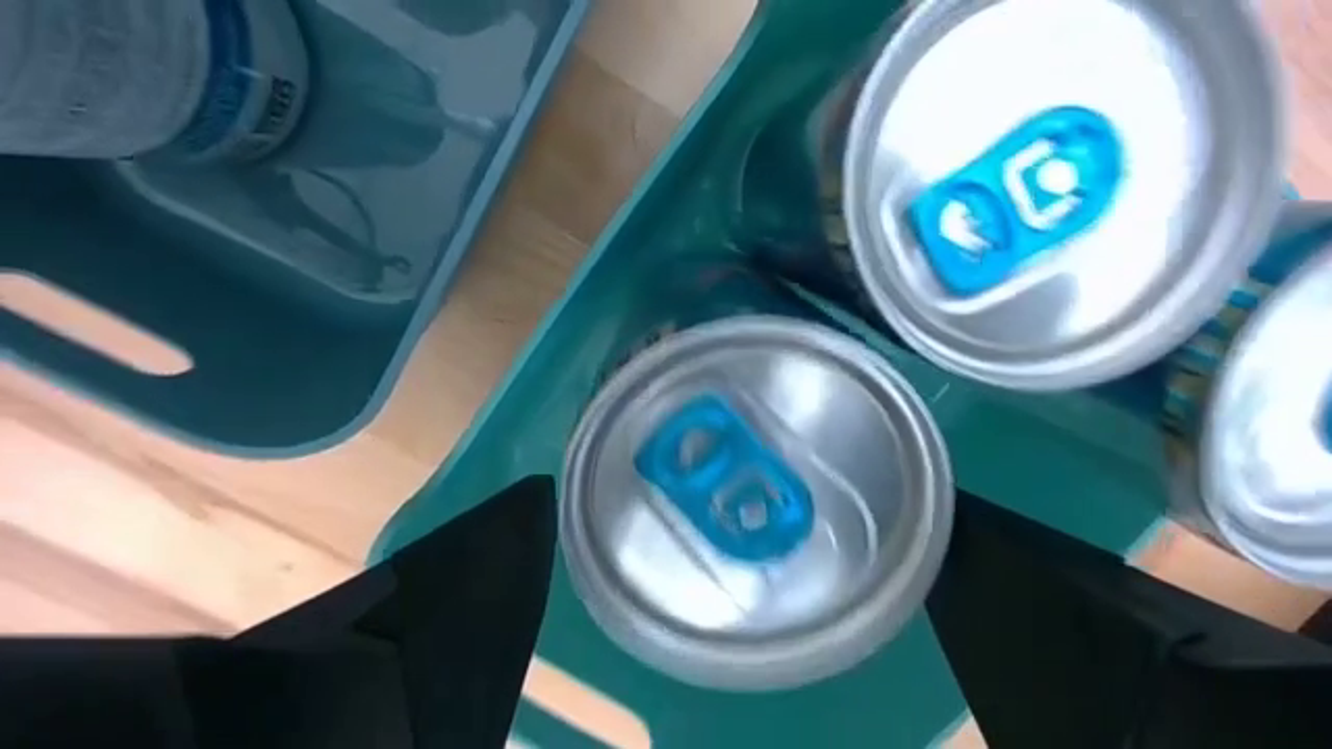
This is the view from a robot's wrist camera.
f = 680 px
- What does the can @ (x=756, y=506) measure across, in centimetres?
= 5.2
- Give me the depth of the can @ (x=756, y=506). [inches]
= 3.6
